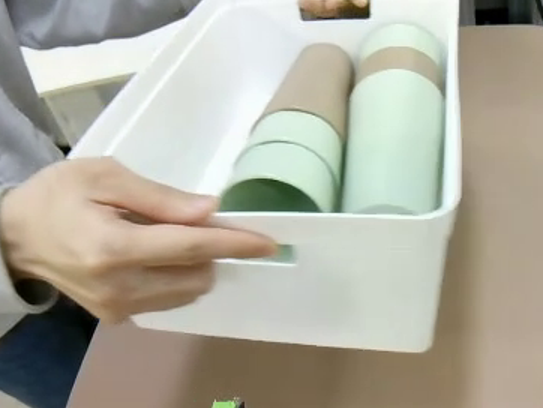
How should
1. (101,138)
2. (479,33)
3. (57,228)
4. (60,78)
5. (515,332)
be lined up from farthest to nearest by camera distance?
(60,78)
(479,33)
(515,332)
(101,138)
(57,228)

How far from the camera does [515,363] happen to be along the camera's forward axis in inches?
17.97

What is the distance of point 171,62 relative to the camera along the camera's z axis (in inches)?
19.12

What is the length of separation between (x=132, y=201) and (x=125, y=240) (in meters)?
0.03

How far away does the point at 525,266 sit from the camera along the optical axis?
1.744 feet

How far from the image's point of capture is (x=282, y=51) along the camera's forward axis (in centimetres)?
57.7

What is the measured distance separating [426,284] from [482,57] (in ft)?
2.22

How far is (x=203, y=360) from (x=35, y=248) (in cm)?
30.8

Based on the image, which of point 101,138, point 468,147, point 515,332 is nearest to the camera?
point 101,138

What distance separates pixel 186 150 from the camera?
1.591 ft

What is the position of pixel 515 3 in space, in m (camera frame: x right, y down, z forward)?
(1.131, -0.981, 2.301)

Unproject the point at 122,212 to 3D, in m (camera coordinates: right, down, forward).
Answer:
(-0.085, 0.004, 0.301)

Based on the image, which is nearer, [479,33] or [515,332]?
[515,332]

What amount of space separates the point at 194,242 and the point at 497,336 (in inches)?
13.50

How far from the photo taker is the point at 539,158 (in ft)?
2.11

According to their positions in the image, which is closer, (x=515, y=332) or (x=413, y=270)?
(x=413, y=270)

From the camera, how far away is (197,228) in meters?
0.29

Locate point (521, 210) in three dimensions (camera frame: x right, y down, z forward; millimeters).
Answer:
(290, 5, 589)

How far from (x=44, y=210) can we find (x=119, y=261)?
0.189ft

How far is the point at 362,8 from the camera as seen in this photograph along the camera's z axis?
1.738ft

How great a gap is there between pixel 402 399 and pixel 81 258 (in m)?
0.33

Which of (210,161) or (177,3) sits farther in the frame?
(177,3)

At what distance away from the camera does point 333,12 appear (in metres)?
0.54
